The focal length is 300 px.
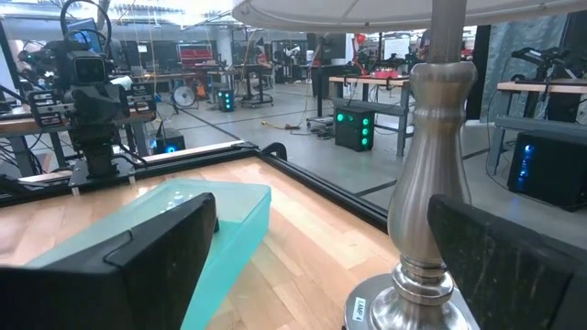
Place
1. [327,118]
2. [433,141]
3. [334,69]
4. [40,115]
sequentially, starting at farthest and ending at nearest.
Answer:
[327,118] → [334,69] → [40,115] → [433,141]

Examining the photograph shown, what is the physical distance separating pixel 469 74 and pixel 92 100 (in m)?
0.52

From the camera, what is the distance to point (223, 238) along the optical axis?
17.06 inches

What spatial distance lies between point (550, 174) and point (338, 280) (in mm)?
2892

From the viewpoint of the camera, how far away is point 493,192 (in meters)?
2.67

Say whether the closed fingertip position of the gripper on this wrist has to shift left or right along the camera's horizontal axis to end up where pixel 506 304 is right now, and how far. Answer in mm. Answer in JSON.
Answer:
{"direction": "right", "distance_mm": 41}

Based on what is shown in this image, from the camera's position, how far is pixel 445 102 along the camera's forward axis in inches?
7.27

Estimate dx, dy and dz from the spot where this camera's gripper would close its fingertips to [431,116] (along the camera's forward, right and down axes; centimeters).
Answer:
(8.2, 7.9, -5.0)

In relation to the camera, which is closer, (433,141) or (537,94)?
(433,141)

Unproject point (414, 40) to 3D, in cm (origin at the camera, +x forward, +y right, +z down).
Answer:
(396.7, 162.2, -169.4)

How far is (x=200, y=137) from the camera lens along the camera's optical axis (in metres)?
3.95

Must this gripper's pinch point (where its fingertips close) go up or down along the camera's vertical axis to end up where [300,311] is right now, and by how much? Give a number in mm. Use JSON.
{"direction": "down", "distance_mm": 134}

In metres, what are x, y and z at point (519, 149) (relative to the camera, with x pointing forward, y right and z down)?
(2.616, 2.016, -0.146)

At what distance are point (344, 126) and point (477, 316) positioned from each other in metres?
3.81

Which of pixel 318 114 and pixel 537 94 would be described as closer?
pixel 537 94

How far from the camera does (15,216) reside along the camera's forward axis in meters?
0.54

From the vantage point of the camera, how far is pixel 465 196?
0.20 metres

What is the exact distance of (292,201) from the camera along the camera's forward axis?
55.5 centimetres

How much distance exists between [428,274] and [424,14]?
0.719 ft

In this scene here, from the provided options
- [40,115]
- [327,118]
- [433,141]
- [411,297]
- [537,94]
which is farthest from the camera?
[327,118]

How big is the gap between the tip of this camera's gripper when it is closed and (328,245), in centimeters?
32.6

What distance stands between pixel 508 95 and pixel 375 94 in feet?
5.24

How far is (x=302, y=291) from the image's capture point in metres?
0.34

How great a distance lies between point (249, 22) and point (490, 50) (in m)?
5.24

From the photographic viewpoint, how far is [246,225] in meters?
0.36

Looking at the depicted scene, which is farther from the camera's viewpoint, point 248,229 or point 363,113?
point 363,113

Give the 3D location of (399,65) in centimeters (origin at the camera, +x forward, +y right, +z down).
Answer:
(332.1, 118.9, -113.5)
